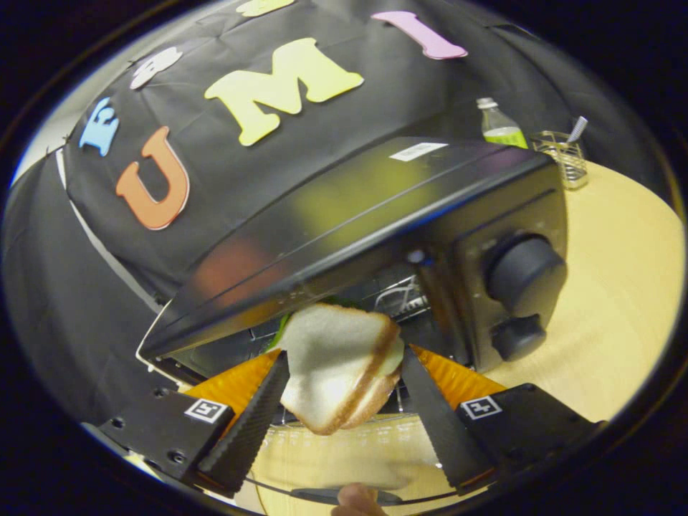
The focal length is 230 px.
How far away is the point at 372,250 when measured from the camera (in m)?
0.072

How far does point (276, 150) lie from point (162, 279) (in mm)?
622

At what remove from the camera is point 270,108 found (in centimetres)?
42.1

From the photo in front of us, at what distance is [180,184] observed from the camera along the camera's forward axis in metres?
0.495

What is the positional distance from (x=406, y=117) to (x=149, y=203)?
29.51 inches

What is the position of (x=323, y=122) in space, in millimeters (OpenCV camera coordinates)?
(-45, -344, 434)

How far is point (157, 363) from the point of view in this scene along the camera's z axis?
15.0 cm

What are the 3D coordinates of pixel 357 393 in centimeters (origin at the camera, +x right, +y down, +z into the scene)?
(0.9, 9.4, 12.1)

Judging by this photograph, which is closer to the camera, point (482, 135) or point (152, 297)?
point (482, 135)

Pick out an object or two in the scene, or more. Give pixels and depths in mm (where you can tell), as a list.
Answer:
- black toaster oven [339,208]
- wire holder [561,156]
- light wooden table [626,287]
- toy sandwich [339,373]: 131 mm
- glass door [346,448]

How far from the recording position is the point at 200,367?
187 mm

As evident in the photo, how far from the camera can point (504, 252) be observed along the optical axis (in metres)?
0.073

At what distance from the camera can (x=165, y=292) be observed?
663 mm

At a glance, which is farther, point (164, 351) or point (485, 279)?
point (164, 351)

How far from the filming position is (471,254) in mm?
73

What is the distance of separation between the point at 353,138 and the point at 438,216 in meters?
0.475

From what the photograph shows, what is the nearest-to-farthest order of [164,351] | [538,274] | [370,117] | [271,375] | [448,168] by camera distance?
[538,274], [448,168], [271,375], [164,351], [370,117]

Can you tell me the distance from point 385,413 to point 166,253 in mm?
750
